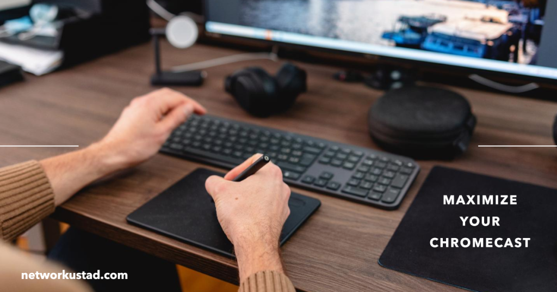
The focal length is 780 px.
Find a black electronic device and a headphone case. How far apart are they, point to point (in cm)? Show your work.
Black electronic device: at (298, 159), depth ≈ 129.2 cm
Headphone case: at (421, 122), depth ≈ 130.8 cm
Gap in the image plane ≈ 21.5 cm
Depth gap = 130.8 - 129.2 = 1.6 cm
Total distance = √(gap in the image plane² + depth gap²) = √(21.5² + 1.6²) = 21.6 cm
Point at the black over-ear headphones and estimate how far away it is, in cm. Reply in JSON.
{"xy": [267, 89], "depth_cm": 144.4}
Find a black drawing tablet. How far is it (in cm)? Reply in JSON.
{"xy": [202, 214], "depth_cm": 117.7}
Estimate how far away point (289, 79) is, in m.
1.48
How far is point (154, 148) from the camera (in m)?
1.33
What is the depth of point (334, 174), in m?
1.26
